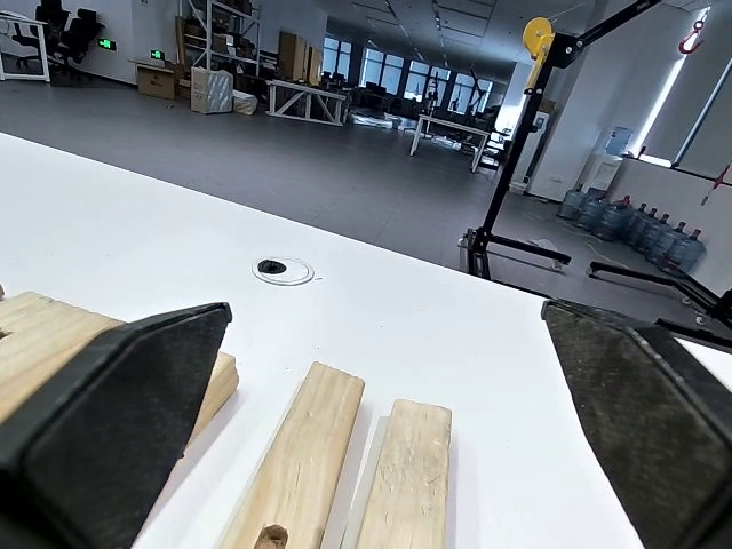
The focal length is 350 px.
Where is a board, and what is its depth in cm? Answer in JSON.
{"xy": [283, 511], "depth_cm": 14.4}
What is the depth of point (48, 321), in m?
0.197
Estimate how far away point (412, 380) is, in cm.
26.2
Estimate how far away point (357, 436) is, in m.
0.210
